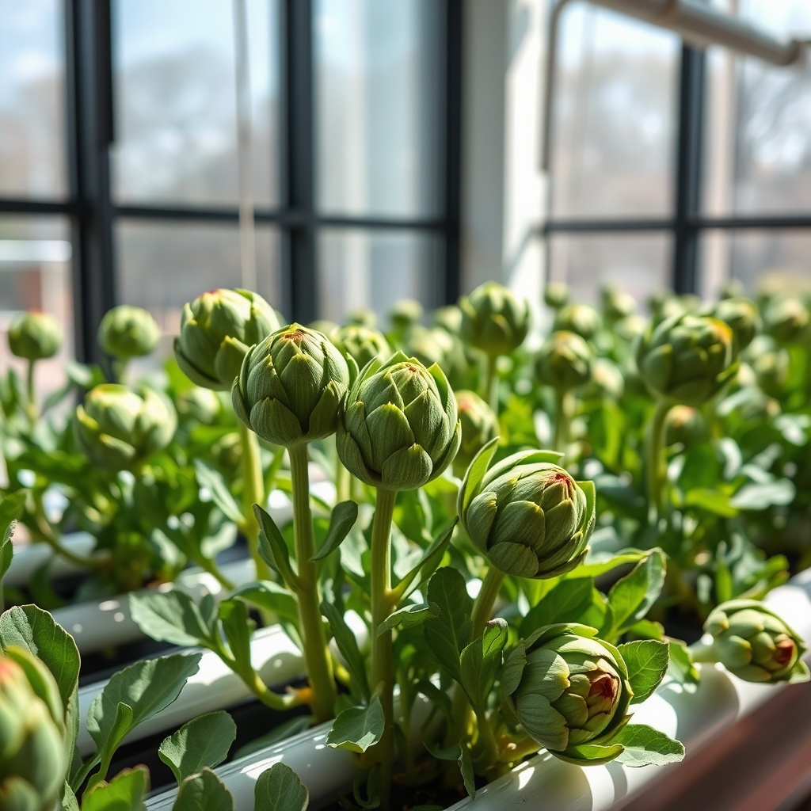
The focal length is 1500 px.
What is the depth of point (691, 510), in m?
1.321
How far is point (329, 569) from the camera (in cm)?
101.9
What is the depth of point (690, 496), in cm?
129.1
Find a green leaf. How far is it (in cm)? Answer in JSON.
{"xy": [138, 695], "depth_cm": 90.2}
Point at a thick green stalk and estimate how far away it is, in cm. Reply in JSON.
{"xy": [309, 590], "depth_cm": 95.2}
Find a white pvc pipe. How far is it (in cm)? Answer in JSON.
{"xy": [207, 687], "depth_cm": 103.6}
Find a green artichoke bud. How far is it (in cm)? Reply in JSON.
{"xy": [529, 514], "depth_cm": 83.9}
